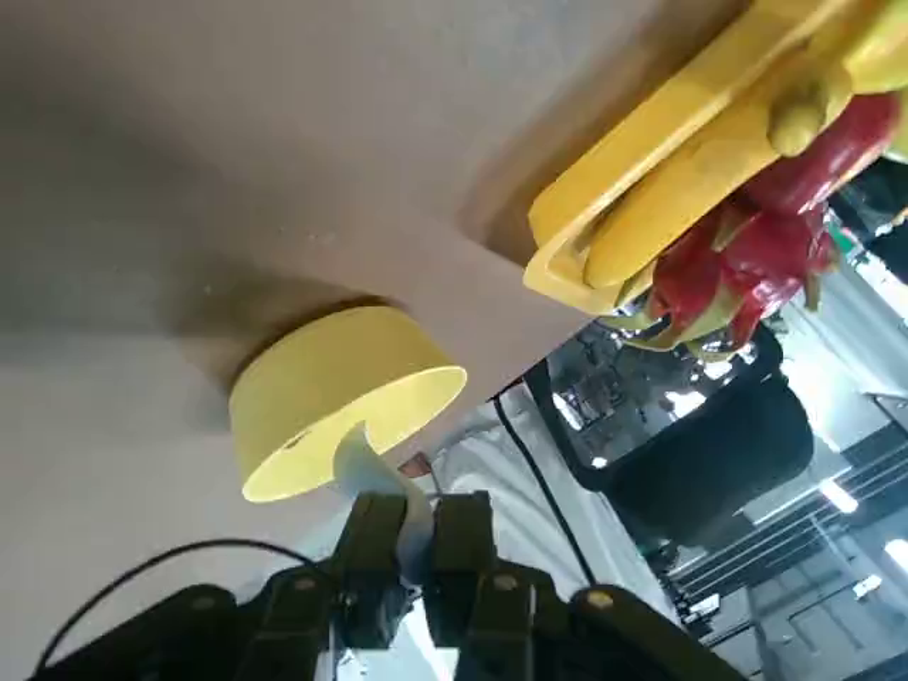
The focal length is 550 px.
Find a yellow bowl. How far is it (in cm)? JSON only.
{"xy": [338, 403], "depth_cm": 21.1}
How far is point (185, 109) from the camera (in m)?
0.12
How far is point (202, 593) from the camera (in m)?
0.10
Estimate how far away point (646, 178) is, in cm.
30.5
